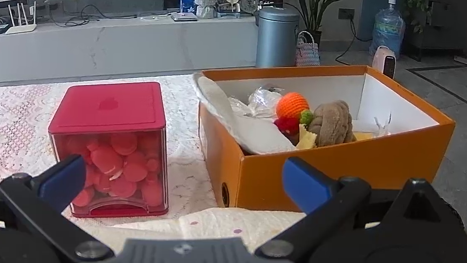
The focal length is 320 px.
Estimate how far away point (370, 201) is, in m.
0.08
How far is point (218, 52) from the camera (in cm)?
191.2
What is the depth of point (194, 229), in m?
0.19
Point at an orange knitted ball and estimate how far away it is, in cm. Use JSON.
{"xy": [291, 104], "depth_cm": 35.1}
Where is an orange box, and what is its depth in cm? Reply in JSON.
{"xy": [243, 180], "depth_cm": 24.6}
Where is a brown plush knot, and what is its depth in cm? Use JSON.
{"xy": [331, 123], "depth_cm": 29.1}
